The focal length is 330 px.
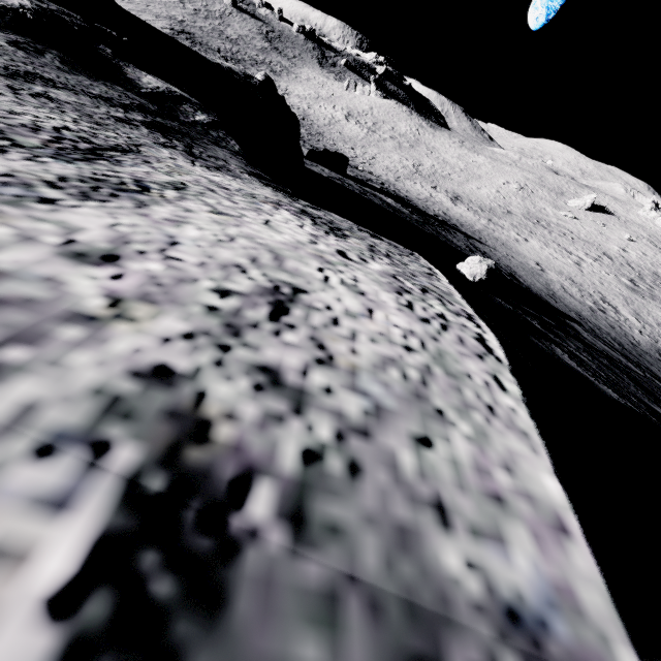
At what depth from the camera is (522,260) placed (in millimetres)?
23547

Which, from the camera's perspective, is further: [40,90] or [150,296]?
[40,90]

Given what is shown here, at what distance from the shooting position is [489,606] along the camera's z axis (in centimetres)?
28

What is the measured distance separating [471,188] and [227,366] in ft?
172

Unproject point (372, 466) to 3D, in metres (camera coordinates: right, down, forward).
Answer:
(0.04, 0.14, 0.34)

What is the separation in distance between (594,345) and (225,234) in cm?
1230

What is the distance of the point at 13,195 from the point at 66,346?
0.40 metres

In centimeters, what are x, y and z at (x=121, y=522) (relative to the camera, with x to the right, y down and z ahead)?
(-14, 13, 23)

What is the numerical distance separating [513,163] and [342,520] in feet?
245

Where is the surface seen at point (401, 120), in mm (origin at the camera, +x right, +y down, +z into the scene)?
(13633, -40501, 63688)

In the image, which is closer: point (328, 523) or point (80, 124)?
point (328, 523)

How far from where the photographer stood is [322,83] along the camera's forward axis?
7512 centimetres

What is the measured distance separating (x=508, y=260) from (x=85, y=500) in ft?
78.7

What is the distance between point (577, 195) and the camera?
52.4 m

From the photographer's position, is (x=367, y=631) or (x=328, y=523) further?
(x=328, y=523)

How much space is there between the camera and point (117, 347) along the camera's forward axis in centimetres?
34

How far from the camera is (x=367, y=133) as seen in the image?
5359 cm

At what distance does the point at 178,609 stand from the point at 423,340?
19.5 inches

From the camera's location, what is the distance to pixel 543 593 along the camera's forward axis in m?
0.31

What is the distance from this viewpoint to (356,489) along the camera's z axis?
32 cm

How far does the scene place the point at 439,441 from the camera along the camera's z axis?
1.34ft

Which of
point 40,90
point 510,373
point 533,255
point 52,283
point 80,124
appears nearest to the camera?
point 52,283

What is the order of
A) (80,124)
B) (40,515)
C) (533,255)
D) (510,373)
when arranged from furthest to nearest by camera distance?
1. (533,255)
2. (80,124)
3. (510,373)
4. (40,515)
